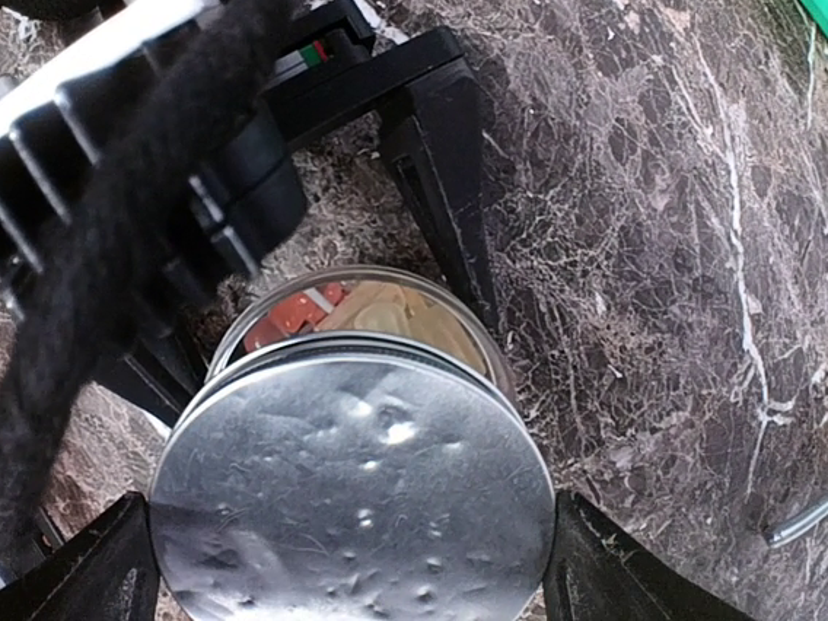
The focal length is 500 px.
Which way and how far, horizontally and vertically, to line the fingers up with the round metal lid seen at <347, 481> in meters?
0.000m to the left, 0.017m up
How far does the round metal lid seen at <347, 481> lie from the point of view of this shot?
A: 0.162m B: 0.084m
B
